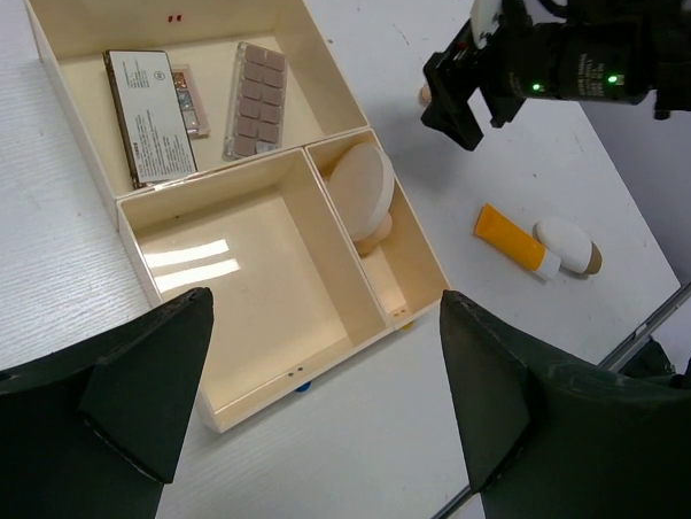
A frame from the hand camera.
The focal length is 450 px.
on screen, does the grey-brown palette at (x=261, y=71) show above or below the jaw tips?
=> In the 2D image, the grey-brown palette at (x=261, y=71) is above the jaw tips.
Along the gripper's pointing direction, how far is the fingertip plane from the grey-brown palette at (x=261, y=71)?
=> Roughly 334mm.
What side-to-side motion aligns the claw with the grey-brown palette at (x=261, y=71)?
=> 75mm left, roughly.
